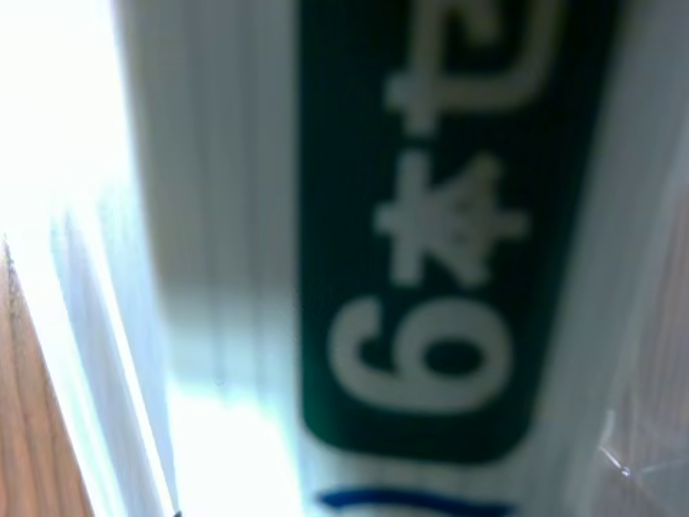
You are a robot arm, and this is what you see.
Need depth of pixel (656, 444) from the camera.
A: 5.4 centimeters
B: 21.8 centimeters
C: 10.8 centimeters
B
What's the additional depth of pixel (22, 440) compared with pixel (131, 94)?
2.4 centimeters
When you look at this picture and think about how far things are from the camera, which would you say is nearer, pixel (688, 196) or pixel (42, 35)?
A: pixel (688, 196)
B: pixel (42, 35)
B
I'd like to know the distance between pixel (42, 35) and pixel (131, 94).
3.3 centimeters
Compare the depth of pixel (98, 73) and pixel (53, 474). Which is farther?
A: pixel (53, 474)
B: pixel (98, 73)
A
